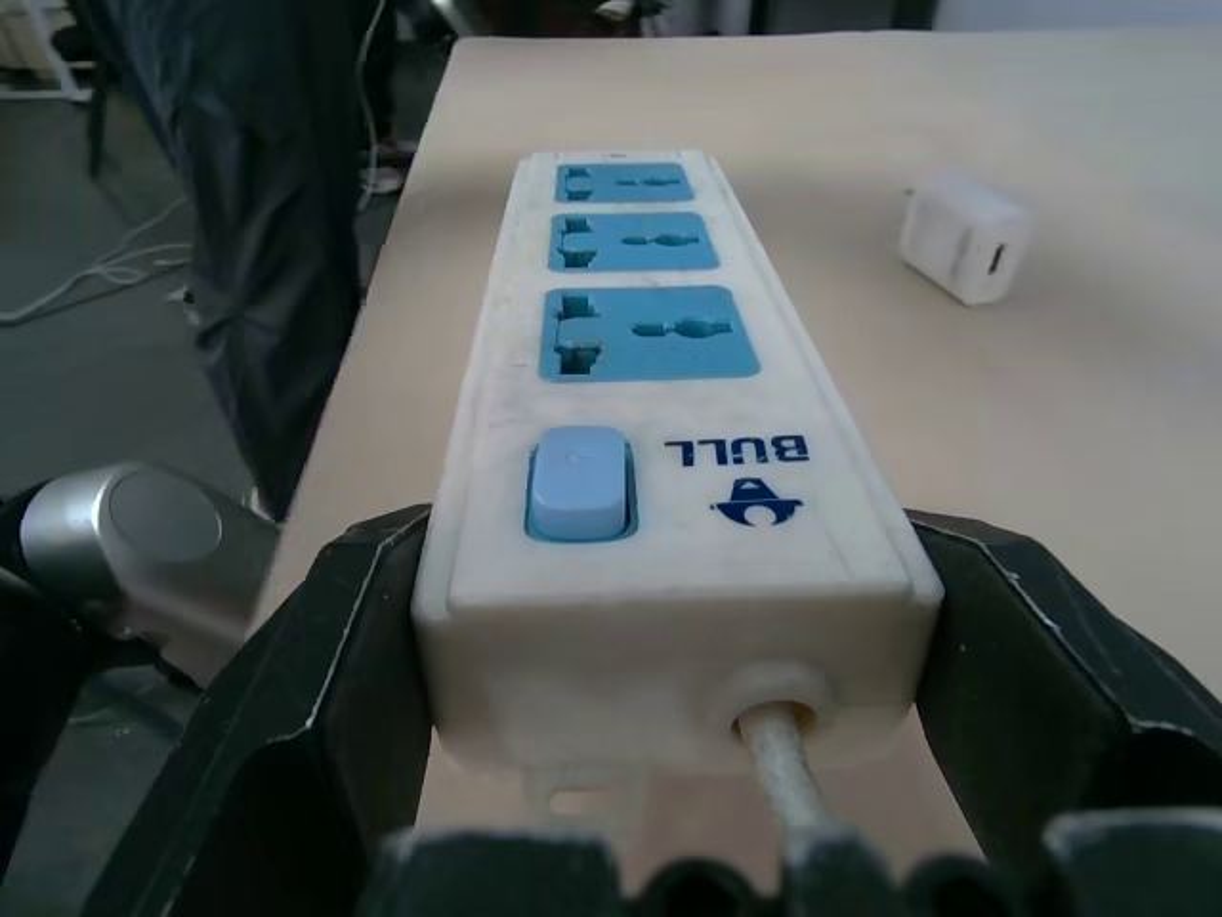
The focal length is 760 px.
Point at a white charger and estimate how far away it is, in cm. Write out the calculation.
Position in the image: (967, 239)
Edges: (908, 209), (1018, 269)
Size in the image = √((1018 − 908)² + (269 − 209)²) = 125 px
Actual size ≈ 4.9 cm
Distance = focal length × actual size / size in the image = 760 × 4.9 / 125 = 29.8 cm
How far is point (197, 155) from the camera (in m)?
0.861
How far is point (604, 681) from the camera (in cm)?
7.9
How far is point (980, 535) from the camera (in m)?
0.076
